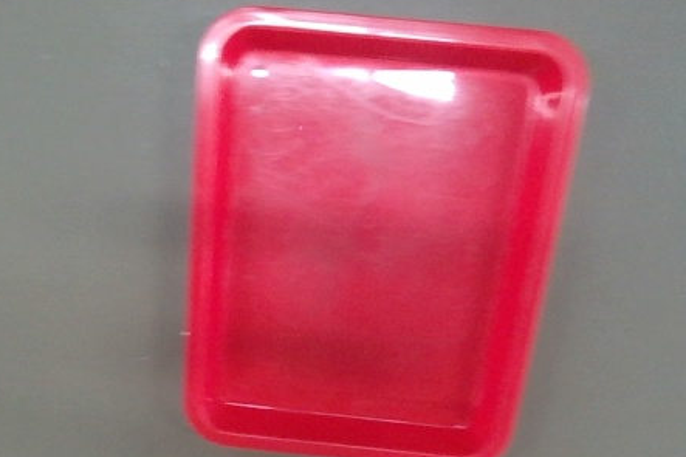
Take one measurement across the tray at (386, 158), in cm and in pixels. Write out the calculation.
Physical span ~ 26.2 cm
Opposite edges: (194, 223), (551, 254)
Span in pixels = sqrt((551 - 194)**2 + (254 - 223)**2) = 358 px
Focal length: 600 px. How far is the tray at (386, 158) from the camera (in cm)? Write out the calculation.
Depth = focal length * physical span / span in pixels = 600 * 26.2 / 358 = 43.9 cm
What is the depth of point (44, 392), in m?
0.522
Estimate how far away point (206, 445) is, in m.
0.527
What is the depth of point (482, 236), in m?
0.460
